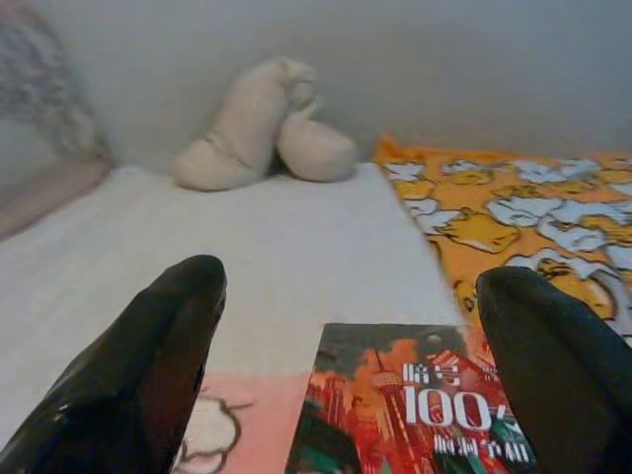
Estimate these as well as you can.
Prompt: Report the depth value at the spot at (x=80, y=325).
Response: around 53.9 centimeters

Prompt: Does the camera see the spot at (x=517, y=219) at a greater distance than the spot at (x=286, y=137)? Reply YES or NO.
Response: NO

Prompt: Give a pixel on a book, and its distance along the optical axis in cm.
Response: (x=415, y=416), 21.9 centimeters

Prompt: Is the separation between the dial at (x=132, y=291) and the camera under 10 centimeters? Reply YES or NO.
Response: not in frame

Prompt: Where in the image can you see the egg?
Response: can't see any egg

